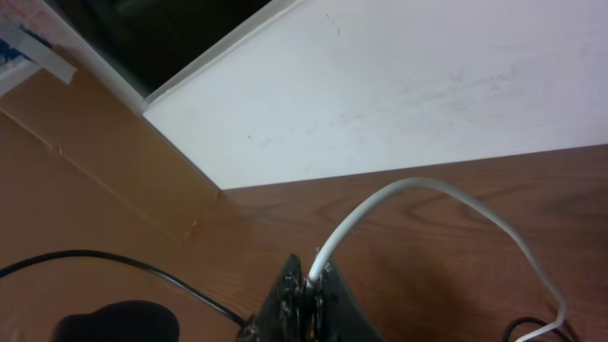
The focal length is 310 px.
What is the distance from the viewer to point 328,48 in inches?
18.92

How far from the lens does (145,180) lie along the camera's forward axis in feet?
2.98

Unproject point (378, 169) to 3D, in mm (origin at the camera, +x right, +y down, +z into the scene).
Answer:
(158, 0, 632)

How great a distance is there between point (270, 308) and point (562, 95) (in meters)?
0.48

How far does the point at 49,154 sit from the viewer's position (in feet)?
2.50

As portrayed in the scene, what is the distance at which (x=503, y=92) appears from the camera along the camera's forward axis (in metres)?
0.41

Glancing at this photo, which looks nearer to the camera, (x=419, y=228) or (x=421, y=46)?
(x=421, y=46)

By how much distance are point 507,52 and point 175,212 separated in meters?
0.91

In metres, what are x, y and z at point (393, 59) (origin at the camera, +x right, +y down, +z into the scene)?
(0.134, -0.160, 0.446)

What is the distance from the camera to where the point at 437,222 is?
47.0 centimetres

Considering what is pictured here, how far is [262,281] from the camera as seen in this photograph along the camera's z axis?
1.996ft

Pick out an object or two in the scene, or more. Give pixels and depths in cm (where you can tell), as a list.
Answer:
- white panel [427,85]: 45.2 cm
- brown cardboard box [85,152]: 81.3 cm
- white cable [446,190]

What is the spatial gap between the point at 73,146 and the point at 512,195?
968mm

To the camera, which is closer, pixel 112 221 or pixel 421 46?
pixel 421 46

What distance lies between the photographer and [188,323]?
65.0 cm

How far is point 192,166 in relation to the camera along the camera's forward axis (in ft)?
3.32

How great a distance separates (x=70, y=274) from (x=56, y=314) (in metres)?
0.09

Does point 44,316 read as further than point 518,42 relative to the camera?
Yes
